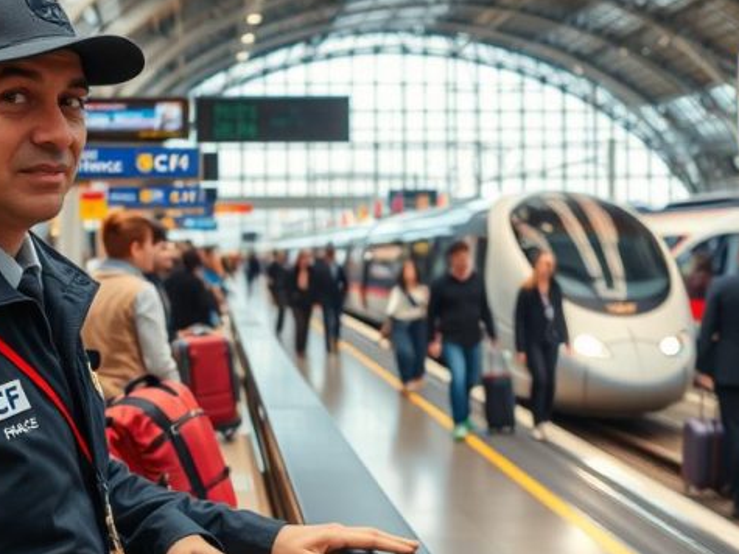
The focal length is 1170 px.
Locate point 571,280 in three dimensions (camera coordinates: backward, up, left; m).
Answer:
(-11.16, -0.04, -1.91)

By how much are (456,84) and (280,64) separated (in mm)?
8630

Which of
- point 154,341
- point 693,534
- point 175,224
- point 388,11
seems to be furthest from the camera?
point 388,11

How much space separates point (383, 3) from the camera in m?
48.5

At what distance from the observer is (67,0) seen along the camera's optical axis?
69.7 feet

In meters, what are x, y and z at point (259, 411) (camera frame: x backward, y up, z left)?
(-8.28, -0.95, 0.78)

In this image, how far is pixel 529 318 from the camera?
9.42 metres

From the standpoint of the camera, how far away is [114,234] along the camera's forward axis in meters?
5.62

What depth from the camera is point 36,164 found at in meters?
1.48

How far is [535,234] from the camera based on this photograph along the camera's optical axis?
1166 cm

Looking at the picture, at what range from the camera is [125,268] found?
17.5 ft

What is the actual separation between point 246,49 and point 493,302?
38.8m

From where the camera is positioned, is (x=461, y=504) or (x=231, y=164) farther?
(x=231, y=164)

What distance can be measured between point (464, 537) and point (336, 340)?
33.5 ft

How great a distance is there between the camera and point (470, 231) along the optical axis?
498 inches

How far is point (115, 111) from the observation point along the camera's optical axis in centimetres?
1550

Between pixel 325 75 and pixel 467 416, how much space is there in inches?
1886

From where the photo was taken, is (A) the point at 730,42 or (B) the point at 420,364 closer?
(B) the point at 420,364

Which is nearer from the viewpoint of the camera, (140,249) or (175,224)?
(140,249)

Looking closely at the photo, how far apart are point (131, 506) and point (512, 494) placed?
5.76 metres

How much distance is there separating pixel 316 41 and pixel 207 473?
5288cm

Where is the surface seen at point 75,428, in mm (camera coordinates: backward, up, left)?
(-1499, -196, 379)

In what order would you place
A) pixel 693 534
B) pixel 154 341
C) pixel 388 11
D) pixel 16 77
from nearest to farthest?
pixel 16 77, pixel 154 341, pixel 693 534, pixel 388 11
